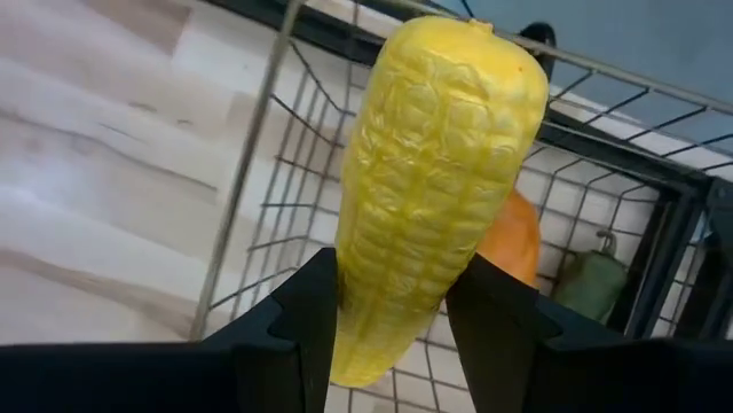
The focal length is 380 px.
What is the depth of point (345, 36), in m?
0.272
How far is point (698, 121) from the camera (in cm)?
29.8
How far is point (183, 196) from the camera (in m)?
0.286
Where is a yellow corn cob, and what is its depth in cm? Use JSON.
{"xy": [451, 114], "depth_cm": 6.7}
